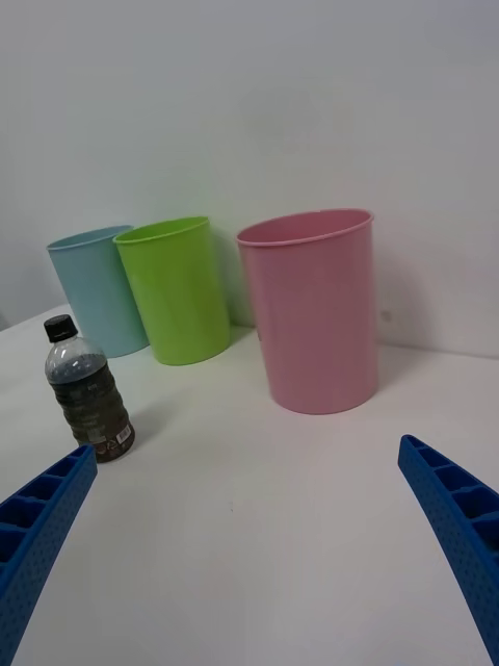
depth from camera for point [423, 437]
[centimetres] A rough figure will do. 44
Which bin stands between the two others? The green bin stands between the blue one and the pink one.
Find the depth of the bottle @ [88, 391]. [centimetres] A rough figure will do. 46
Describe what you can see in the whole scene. Three plastic bins, one light blue, one lime green and one pink, stand in a row on a white surface against a pale wall. A bottle of dark liquid with a black cap stands at the left, in front of the bins. Two blue gripper fingers reach in from the lower left and lower right edges.
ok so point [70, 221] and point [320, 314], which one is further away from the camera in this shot point [70, 221]
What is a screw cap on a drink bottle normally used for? It seals the bottle so the drink doesn't spill or go flat.
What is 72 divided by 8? It is 9.
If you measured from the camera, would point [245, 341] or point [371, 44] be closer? point [371, 44]
